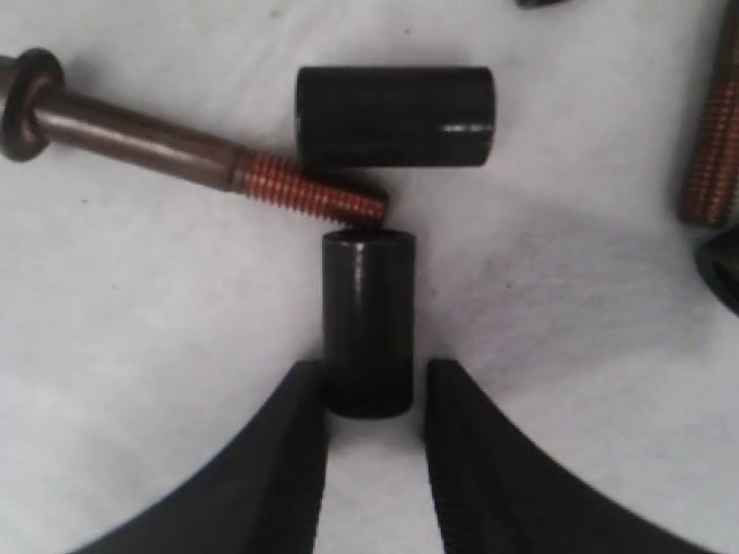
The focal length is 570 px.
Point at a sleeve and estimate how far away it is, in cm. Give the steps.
Position in the image: (367, 317)
Edges: (368, 229), (368, 419)
Apparent size = 419 - 229 = 190 px
Actual size ≈ 3.4 cm
Depth = focal length * actual size / apparent size = 570 * 3.4 / 190 = 10.2 cm
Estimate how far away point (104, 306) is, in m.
0.11
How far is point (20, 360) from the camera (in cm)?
11.1
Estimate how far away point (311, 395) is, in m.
0.10
